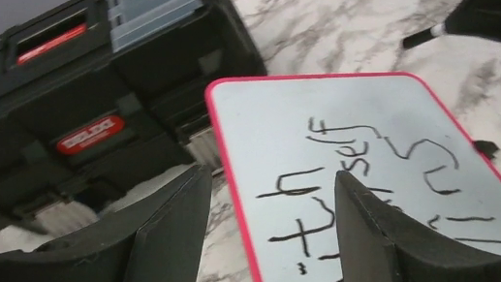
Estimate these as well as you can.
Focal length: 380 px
**The whiteboard at (x=287, y=131) closer than 50 centimetres to the fingertips? True or false?**
True.

